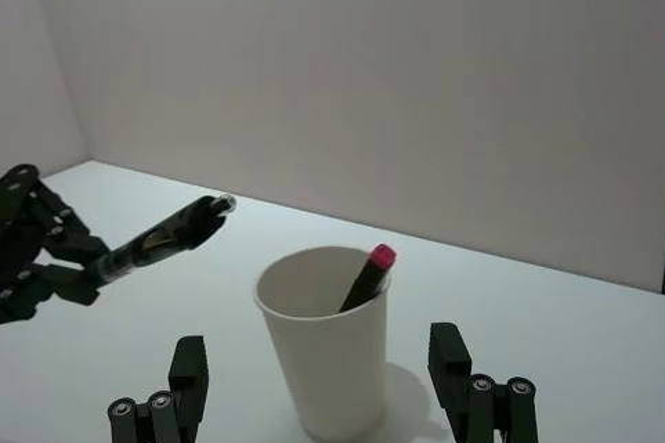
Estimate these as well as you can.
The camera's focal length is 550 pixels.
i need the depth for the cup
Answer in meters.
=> Roughly 0.322 meters from the viewpoint.
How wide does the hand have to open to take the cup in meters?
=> 0.072 meters wide.
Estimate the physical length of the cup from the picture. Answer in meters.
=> close to 0.131 meters
